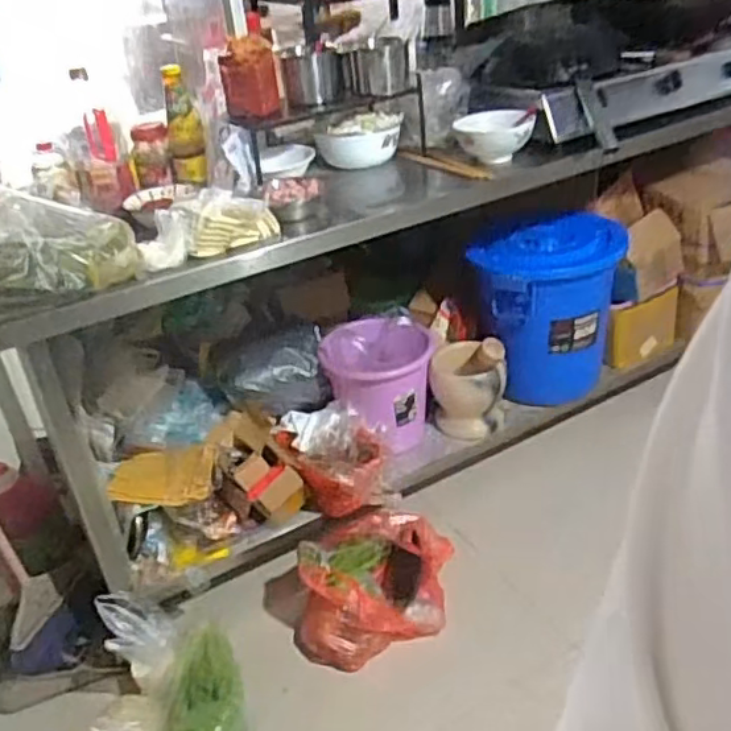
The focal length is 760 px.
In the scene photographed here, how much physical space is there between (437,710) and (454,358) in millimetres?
806

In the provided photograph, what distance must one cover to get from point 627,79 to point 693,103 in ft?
0.583

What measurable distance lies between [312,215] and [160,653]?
873 mm

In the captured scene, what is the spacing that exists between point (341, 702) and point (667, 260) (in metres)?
1.326

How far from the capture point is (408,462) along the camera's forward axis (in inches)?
69.35

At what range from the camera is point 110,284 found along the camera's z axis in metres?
1.198

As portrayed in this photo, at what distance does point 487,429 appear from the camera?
183.7cm

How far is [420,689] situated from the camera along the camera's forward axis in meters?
1.418

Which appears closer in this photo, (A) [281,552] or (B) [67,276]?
(B) [67,276]

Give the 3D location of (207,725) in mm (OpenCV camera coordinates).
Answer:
(-268, 612, 1286)

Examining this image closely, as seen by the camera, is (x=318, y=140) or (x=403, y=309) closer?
(x=318, y=140)

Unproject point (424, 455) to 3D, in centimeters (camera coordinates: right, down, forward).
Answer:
(13.9, 21.4, 178.8)

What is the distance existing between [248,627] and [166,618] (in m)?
0.169

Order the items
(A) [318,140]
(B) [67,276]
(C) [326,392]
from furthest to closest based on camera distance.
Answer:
(C) [326,392] > (A) [318,140] > (B) [67,276]

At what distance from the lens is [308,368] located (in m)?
1.745

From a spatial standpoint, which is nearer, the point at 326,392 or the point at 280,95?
the point at 280,95

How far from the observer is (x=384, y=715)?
4.546 ft

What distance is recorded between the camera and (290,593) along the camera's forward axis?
1650 mm

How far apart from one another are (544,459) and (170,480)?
92.1 centimetres

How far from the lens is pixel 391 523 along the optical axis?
1635 mm

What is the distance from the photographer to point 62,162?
4.723 ft

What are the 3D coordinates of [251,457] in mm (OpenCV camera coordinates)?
(-241, 194, 1597)

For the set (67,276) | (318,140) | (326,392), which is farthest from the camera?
(326,392)
